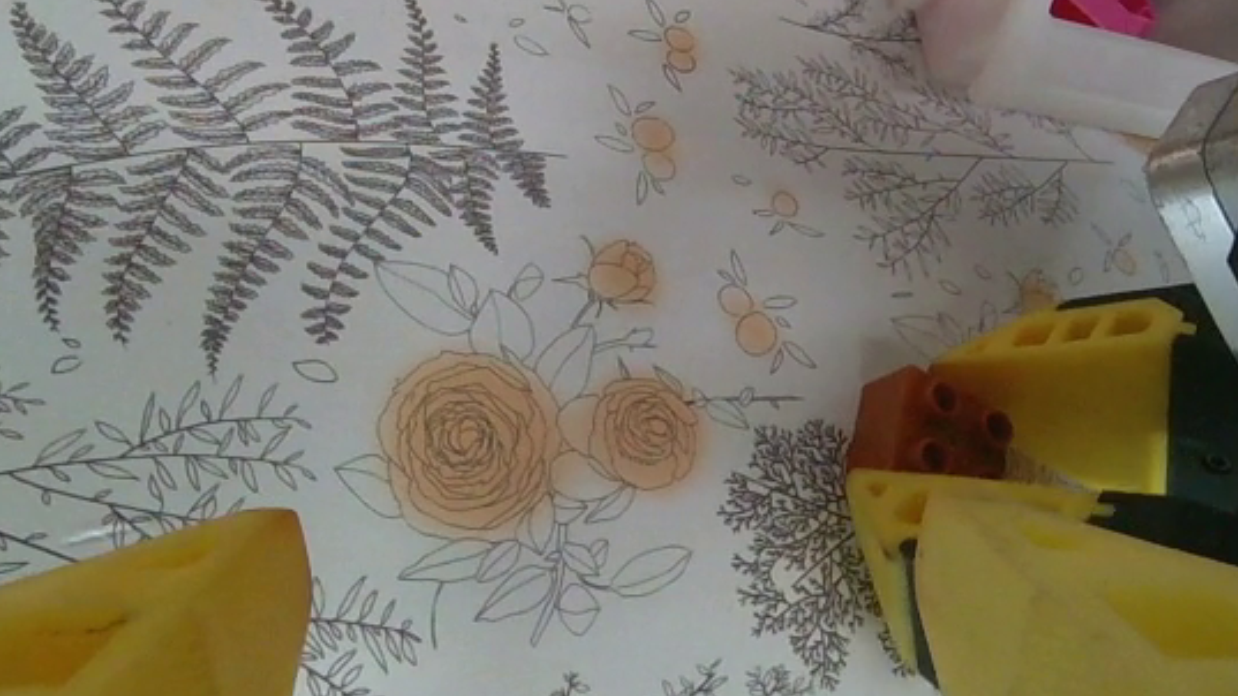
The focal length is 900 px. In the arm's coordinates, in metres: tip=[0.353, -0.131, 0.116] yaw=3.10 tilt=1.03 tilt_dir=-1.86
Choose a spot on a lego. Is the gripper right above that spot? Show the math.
Lego: at (923, 425)
Going straight down, the gripper lands at: (422, 636)
Gap right in the image ≈ 0.113 m
Gap up in the image ≈ 0.048 m
Image right, in the arm's axes = (cos(yaw), sin(yaw)) = (cos(3.10), sin(3.10)) = (-0.999, 0.042)
Image up, in the arm's axes = (-sin(yaw), cos(yaw)) = (-0.042, -0.999)
Move = gap right × image right + gap up × image up = 0.113 × (-0.999, 0.042) + 0.048 × (-0.042, -0.999) = (-0.115, -0.043) m
Target = tip + move = (0.353, -0.131) + (-0.115, -0.043) = (0.238, -0.174) m
Distance to move = √((-0.115)² + (-0.043)²) = 0.123 m
Lined up (within 0.02 m)? 0.123 ≥ 0.02, so no
